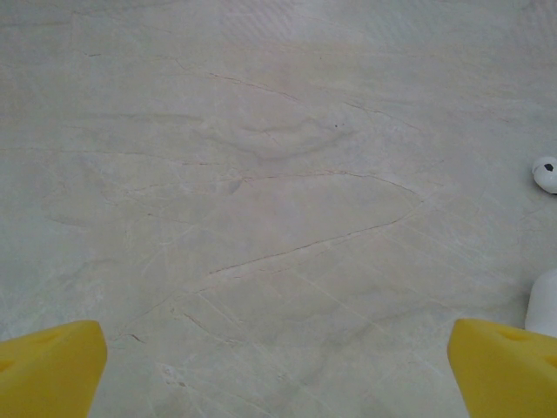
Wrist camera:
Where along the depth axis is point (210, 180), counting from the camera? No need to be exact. Maybe 191 mm.
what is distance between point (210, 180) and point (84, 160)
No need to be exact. Straight line: 77 mm.
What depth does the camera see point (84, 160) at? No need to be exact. That's 199 mm.
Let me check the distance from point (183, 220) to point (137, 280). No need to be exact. It comes to 37 mm.
